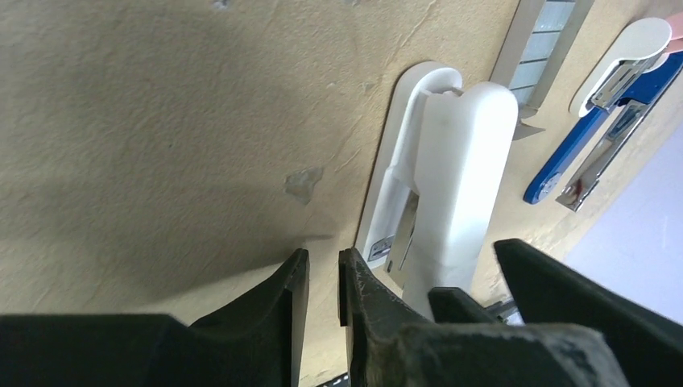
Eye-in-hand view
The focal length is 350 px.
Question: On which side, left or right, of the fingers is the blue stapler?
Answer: right

